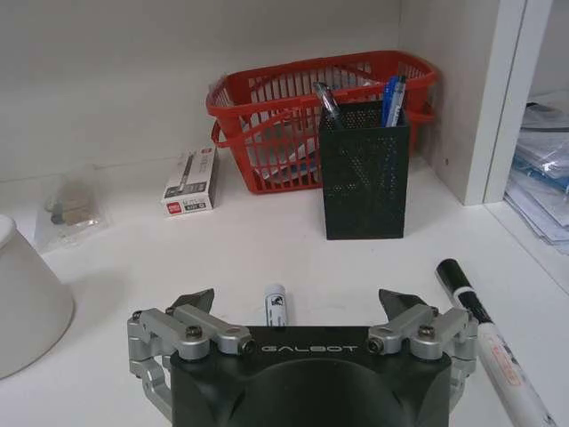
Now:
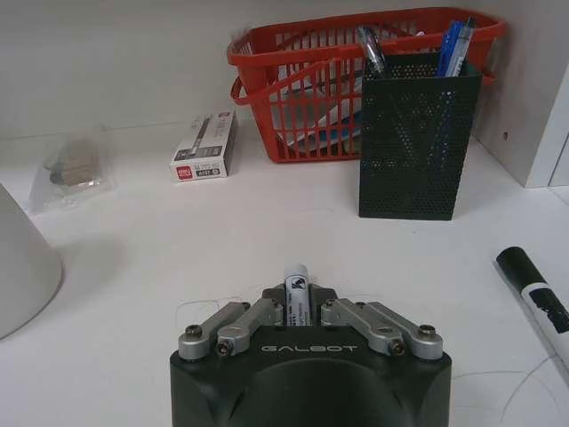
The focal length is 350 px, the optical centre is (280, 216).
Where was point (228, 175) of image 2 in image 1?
[213, 208]
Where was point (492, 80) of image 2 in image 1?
[431, 117]
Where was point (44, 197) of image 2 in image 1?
[48, 238]
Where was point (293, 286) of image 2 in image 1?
[273, 303]
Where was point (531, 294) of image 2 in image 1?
[459, 296]
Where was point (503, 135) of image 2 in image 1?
[445, 161]
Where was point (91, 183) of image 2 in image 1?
[90, 222]
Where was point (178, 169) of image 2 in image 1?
[168, 205]
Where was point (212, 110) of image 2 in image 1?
[195, 147]
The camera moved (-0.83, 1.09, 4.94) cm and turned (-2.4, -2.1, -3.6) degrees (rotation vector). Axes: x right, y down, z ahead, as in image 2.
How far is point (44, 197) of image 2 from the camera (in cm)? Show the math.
Same point in image 1: (48, 238)
Lens distortion: small
With the camera's turn undone = (48, 238) rotated by (2.4, 2.1, 3.6) degrees = (66, 209)
Shift in x = 66 - 44 = 22 px
Pixels from centre = 66 - 280 = -214 px
Depth = (focal length * move right - pixels from centre * move ahead) / shift = (350 * (-0.83) - (-214) * 4.94) / 22 = (-290.5 - (-1057.16)) / 22 = 766.66 / 22 = 34.8 cm
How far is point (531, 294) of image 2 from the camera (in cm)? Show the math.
Same point in image 1: (459, 296)
Lens distortion: small
With the camera's turn undone = (459, 296) rotated by (2.4, 2.1, 3.6) degrees = (469, 294)
Shift in x = 469 - 531 = -62 px
Pixels from centre = 469 - 280 = 189 px
Depth = (focal length * move right - pixels from centre * move ahead) / shift = (350 * (-0.83) - 189 * 4.94) / (-62) = (-290.5 - 933.66) / (-62) = -1224.16 / (-62) = 19.7 cm
